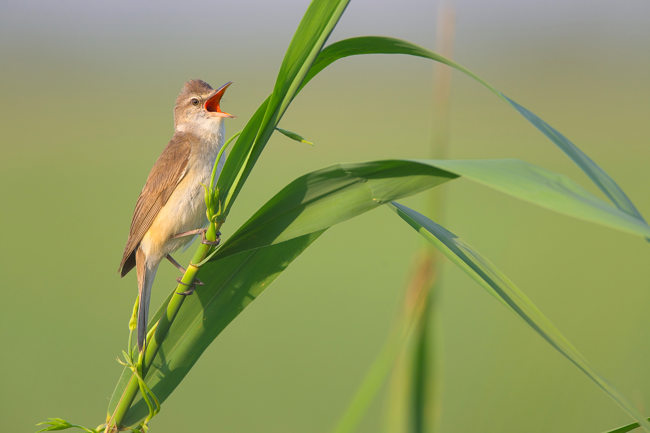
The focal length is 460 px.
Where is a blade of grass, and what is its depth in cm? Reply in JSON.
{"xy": [208, 316], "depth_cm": 33.0}
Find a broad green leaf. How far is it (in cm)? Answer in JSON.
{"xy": [528, 114], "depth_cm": 26.4}
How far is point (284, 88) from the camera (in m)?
0.27
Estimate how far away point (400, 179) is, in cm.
25.8
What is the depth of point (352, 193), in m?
0.27
